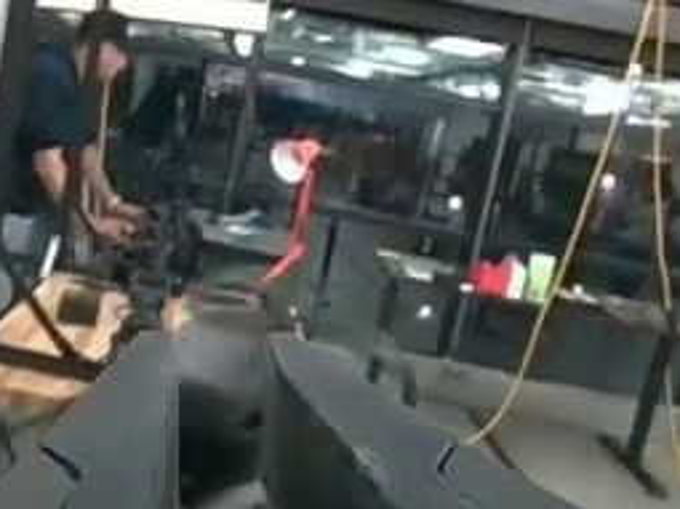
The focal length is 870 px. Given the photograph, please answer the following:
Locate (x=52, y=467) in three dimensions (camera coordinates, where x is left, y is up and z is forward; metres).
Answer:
(0.023, -0.017, 0.067)

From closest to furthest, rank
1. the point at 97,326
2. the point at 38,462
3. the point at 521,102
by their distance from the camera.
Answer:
the point at 38,462 < the point at 97,326 < the point at 521,102

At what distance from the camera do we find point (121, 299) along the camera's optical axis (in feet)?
8.231

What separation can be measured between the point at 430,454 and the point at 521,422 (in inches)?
204.62

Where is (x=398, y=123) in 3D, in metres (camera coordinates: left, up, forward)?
(-0.315, 0.754, 5.146)

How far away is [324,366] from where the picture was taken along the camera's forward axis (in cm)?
9.6

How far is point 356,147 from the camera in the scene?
16.831 ft

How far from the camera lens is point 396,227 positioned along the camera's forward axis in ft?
17.013

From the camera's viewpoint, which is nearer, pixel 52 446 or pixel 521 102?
pixel 52 446

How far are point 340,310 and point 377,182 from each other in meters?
0.769

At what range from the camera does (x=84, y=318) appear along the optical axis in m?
2.200

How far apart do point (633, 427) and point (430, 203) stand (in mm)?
1575

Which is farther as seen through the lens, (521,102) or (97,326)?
(521,102)

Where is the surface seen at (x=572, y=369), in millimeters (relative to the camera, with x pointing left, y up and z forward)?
(-1284, -648, 5380)

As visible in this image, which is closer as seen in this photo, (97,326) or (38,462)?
(38,462)

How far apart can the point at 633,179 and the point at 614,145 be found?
221 millimetres

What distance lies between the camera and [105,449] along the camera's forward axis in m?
0.071

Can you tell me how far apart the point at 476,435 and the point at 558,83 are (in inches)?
79.44

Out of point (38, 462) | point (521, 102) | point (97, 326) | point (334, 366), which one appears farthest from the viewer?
point (521, 102)

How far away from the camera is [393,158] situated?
16.928 feet

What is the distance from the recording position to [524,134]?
5209 mm

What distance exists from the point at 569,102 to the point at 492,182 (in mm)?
613

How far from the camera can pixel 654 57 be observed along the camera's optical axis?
5.207 metres
